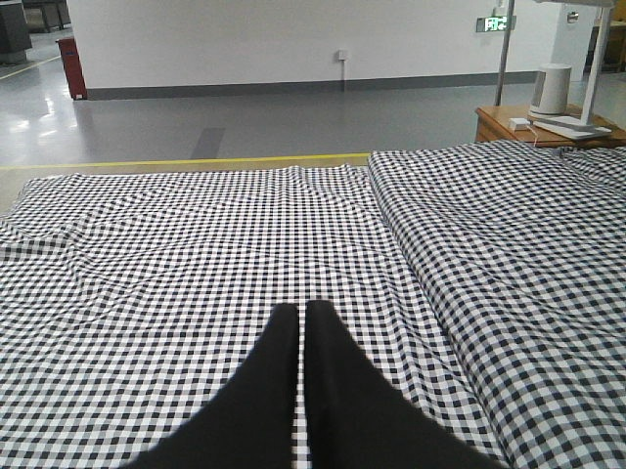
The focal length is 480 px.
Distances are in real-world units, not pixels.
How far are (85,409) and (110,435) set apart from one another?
0.211ft

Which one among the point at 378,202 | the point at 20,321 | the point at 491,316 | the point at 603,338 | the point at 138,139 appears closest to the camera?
the point at 603,338

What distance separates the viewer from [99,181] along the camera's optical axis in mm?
1438

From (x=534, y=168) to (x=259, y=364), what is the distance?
1.234 meters

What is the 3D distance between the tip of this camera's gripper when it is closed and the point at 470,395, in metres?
0.631

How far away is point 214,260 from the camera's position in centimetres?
101.8

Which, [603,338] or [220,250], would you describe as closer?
[603,338]

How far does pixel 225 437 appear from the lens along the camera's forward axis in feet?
0.213

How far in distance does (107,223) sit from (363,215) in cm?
62.8

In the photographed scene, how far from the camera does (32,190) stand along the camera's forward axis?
141.2 centimetres

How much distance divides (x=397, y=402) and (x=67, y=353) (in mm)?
827

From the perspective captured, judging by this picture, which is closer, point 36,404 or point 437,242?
point 36,404

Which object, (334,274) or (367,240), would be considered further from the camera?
(367,240)

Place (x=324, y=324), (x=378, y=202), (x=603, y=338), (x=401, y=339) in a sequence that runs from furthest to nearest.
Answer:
(x=378, y=202)
(x=401, y=339)
(x=603, y=338)
(x=324, y=324)

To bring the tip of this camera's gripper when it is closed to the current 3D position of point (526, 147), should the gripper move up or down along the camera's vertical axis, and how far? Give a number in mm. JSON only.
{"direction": "up", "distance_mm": 216}

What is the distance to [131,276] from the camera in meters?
0.977

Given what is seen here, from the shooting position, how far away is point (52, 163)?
313.2cm

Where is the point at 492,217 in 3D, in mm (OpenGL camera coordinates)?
(399, -6, -1020)

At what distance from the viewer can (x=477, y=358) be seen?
676 mm

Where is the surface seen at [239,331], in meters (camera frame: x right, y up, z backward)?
(-0.105, -0.197, -0.813)

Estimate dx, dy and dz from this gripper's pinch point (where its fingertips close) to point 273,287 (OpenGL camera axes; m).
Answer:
(-0.055, -0.111, -0.806)

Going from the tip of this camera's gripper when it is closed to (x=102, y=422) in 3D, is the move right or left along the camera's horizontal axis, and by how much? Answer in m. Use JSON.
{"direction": "left", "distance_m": 0.267}

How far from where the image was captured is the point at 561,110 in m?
1.854

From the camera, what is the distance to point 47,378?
0.729m

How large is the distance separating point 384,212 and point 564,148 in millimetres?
689

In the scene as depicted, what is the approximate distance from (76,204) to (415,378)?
39.42 inches

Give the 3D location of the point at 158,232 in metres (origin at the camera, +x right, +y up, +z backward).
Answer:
(-0.336, -0.042, -1.142)
